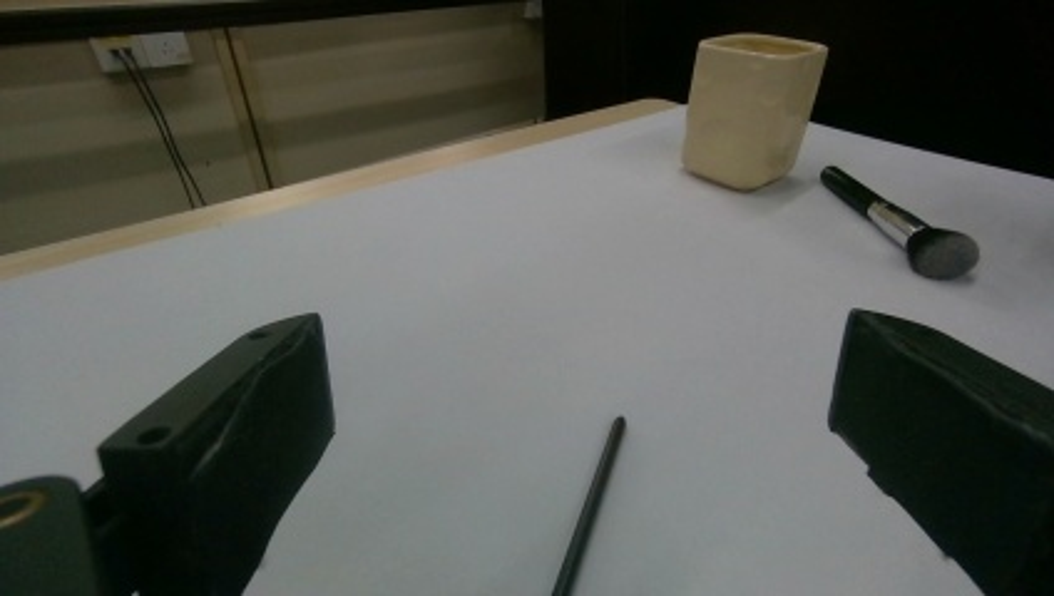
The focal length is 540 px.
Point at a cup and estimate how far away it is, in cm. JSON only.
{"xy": [759, 70], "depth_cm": 39.5}
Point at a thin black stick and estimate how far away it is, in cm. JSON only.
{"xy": [575, 550], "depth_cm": 19.3}
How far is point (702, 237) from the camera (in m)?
0.389
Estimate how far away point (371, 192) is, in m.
0.448
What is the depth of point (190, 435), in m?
0.060
